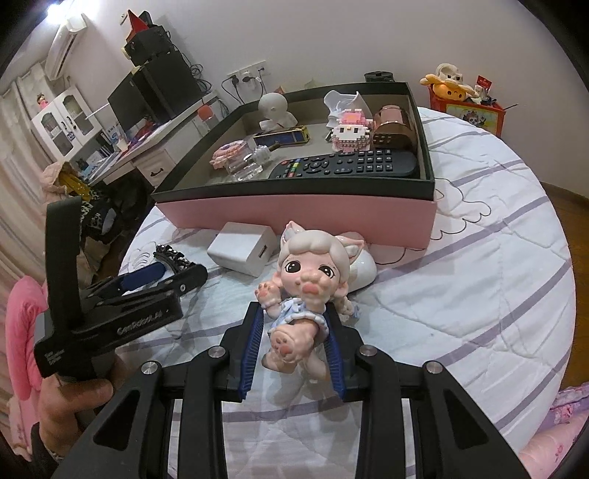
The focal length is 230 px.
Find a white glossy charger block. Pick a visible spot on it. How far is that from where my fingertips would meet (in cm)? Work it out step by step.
Where the fingertips would meet: at (292, 315), depth ≈ 12.9 cm
White glossy charger block: at (243, 252), depth ≈ 17.4 cm
Forward = object depth - fingertip depth = 17.4 - 12.9 = 4.5 cm
Right of the fingertips ≈ -3.8 cm
Down from the fingertips ≈ -3.6 cm
Total distance = √(forward² + right² + down²) = √(4.5² + (-3.8)² + (-3.6)²) = 6.9 cm
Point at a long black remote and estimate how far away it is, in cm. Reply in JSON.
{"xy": [346, 166], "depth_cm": 19.7}
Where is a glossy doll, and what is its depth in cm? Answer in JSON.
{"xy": [313, 287], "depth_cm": 10.2}
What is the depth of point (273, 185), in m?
0.154
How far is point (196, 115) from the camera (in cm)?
97.5
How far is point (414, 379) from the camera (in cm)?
6.3
